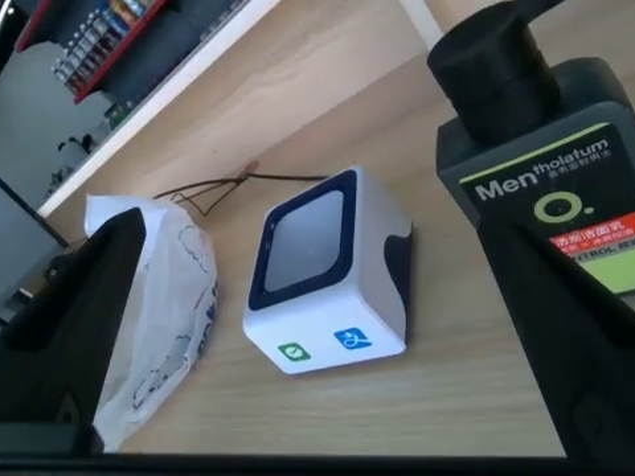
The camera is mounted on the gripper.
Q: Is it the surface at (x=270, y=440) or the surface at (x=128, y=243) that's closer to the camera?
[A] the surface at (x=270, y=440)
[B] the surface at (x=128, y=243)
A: B
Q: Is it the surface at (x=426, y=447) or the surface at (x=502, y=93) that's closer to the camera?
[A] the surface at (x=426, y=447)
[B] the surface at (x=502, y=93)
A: B
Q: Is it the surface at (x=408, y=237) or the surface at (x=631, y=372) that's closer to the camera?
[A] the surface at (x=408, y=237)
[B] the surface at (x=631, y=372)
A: B
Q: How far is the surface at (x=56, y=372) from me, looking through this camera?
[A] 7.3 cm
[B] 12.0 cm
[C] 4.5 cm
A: A
